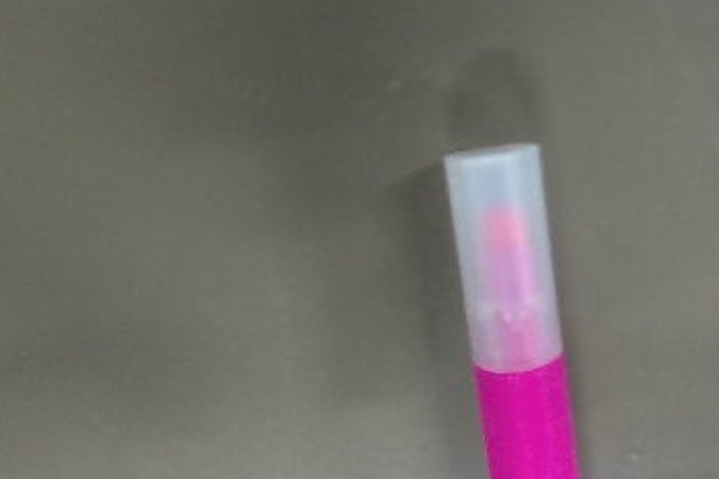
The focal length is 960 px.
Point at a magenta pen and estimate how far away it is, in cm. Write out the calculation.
Position in the image: (498, 210)
Edge pixels: (484, 440), (573, 429)
Size in pixels = sqrt((573 - 484)^2 + (440 - 429)^2) = 90 px
Actual size ≈ 1.5 cm
Distance from the camera = focal length * actual size / size in pixels = 960 * 1.5 / 90 = 16.0 cm
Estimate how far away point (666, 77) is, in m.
0.161
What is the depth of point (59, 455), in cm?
17.0
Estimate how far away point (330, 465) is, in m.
0.172
